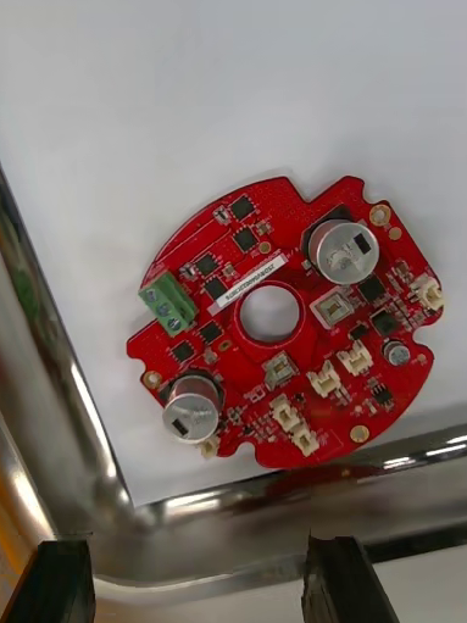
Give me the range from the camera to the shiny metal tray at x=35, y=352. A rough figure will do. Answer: 14 cm
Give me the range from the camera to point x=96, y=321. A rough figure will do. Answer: 15 cm
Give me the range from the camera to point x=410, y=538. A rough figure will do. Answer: 16 cm
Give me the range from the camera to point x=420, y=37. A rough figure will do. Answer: 13 cm
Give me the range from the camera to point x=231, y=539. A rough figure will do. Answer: 16 cm
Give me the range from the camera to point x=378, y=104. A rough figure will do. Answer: 13 cm
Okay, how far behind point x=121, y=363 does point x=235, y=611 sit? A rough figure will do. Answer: 5 cm
